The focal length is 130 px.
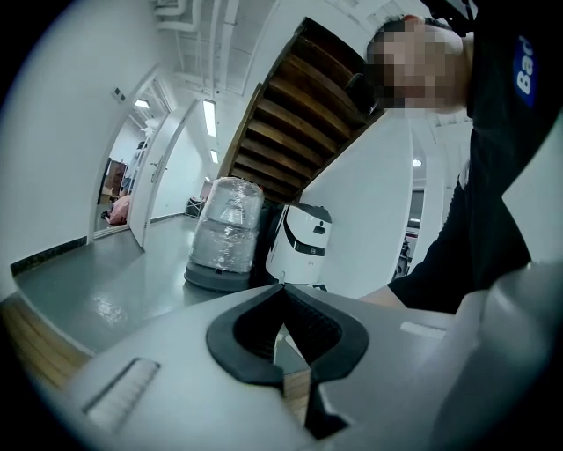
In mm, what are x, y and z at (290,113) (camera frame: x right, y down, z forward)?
(77, -1202, 1254)

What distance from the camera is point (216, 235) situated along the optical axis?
3.494ft

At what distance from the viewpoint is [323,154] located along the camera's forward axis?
1729 millimetres

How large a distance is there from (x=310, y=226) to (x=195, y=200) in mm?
4236

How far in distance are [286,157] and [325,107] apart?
0.832 meters

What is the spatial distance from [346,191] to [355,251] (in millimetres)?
710

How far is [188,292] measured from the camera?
2.944 feet

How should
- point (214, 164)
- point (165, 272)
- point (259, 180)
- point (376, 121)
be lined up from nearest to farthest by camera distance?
1. point (165, 272)
2. point (376, 121)
3. point (259, 180)
4. point (214, 164)

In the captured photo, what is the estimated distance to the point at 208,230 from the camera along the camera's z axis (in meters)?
1.042

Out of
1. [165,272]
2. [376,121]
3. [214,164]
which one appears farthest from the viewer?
[214,164]

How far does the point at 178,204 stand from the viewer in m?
3.201

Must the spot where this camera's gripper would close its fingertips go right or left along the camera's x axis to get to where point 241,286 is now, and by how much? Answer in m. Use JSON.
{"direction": "left", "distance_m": 0.408}

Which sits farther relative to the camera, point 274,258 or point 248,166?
point 248,166

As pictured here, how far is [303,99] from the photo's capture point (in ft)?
3.529

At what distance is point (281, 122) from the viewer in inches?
52.37

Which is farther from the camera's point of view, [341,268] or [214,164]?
[214,164]

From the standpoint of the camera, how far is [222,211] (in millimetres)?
1057

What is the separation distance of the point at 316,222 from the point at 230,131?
9.585 feet

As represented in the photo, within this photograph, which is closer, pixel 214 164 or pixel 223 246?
pixel 223 246

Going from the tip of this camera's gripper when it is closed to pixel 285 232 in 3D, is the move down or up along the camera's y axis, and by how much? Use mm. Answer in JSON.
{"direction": "down", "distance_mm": 76}

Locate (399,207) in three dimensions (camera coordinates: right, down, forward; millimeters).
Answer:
(980, -107, 911)

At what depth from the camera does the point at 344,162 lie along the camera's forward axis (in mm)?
1599

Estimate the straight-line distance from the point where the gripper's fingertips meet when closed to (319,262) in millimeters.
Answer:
1393

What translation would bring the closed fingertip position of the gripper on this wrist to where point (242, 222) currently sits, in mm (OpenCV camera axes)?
(-372, -34, 1024)

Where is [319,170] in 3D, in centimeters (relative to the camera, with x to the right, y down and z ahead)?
(53.0, -73.5, 186.0)

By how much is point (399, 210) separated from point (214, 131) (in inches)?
129.92

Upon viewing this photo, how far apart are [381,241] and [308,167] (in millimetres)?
1461
